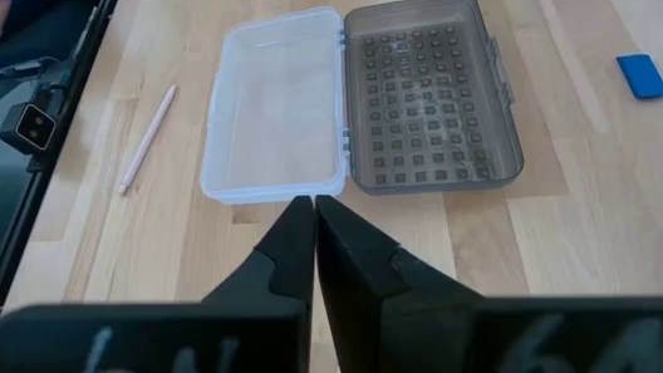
The depth of the blue block is 35 centimetres.
Along the tool axis, the pale pink pen sits beyond the tool tip by 29 centimetres.
The sideways correction needed to align the end effector with the pale pink pen is 18 centimetres to the left.
